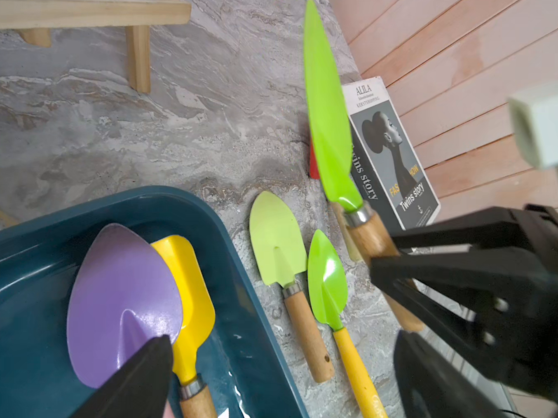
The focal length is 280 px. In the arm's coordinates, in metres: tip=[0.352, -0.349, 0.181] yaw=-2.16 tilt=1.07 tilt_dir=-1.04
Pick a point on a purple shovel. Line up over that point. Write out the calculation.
Purple shovel: at (124, 304)
Going straight down, the gripper lands at: (148, 336)
Error right in the picture ≈ -0.024 m
Error up in the picture ≈ 0.019 m
Picture right, in the arm's axes = (cos(yaw), sin(yaw)) = (cos(-2.16), sin(-2.16)) = (-0.556, -0.831)
Picture up, in the arm's axes = (-sin(yaw), cos(yaw)) = (0.831, -0.556)
Move = error right * picture right + error up * picture up = -0.024 * (-0.556, -0.831) + 0.019 * (0.831, -0.556) = (0.029, 0.009) m
Target = tip + move = (0.352, -0.349) + (0.029, 0.009) = (0.381, -0.340) m
Distance to move = sqrt(0.029^2 + 0.009^2) = 0.030 m
Lined up before the move (within 0.02 m)? 0.030 >= 0.02, so no
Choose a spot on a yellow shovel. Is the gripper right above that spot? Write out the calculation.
Yellow shovel: at (174, 248)
Going straight down, the gripper lands at: (148, 336)
Error right in the picture ≈ -0.003 m
Error up in the picture ≈ 0.056 m
Picture right, in the arm's axes = (cos(yaw), sin(yaw)) = (cos(-2.16), sin(-2.16)) = (-0.556, -0.831)
Picture up, in the arm's axes = (-sin(yaw), cos(yaw)) = (0.831, -0.556)
Move = error right * picture right + error up * picture up = -0.003 * (-0.556, -0.831) + 0.056 * (0.831, -0.556) = (0.048, -0.029) m
Target = tip + move = (0.352, -0.349) + (0.048, -0.029) = (0.400, -0.378) m
Distance to move = sqrt(0.048^2 + (-0.029)^2) = 0.056 m
Lined up (within 0.02 m)? 0.056 >= 0.02, so no
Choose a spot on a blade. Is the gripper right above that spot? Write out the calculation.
Blade: at (328, 287)
Going straight down, the gripper lands at: (148, 336)
Error right in the picture ≈ 0.204 m
Error up in the picture ≈ 0.047 m
Picture right, in the arm's axes = (cos(yaw), sin(yaw)) = (cos(-2.16), sin(-2.16)) = (-0.556, -0.831)
Picture up, in the arm's axes = (-sin(yaw), cos(yaw)) = (0.831, -0.556)
Move = error right * picture right + error up * picture up = 0.204 * (-0.556, -0.831) + 0.047 * (0.831, -0.556) = (-0.074, -0.196) m
Target = tip + move = (0.352, -0.349) + (-0.074, -0.196) = (0.278, -0.545) m
Distance to move = sqrt((-0.074)^2 + (-0.196)^2) = 0.210 m
Lined up (within 0.02 m)? 0.210 >= 0.02, so no
